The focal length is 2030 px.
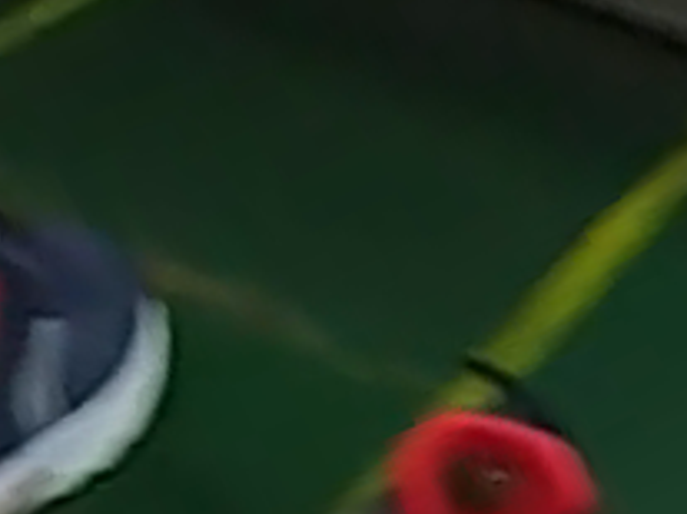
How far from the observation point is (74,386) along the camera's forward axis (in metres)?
0.775

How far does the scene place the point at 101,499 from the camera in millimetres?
787

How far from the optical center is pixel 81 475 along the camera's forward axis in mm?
779

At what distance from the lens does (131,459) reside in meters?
0.799

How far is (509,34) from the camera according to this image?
1.090 metres

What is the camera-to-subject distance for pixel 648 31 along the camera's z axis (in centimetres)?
112.3

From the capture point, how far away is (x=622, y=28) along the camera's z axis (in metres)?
1.113

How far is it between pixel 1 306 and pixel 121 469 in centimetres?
9.5

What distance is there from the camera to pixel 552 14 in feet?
3.617

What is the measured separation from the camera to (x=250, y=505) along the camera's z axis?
799mm

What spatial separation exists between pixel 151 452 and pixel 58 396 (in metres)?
0.056

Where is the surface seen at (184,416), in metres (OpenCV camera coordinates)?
(-0.065, 0.065, 0.821)

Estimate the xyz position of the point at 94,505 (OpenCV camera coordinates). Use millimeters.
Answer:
(-97, 97, 785)

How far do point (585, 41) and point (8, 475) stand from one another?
485 mm

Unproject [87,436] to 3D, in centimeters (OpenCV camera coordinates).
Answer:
(-9.9, 6.9, 78.1)

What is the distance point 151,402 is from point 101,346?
3.7 cm
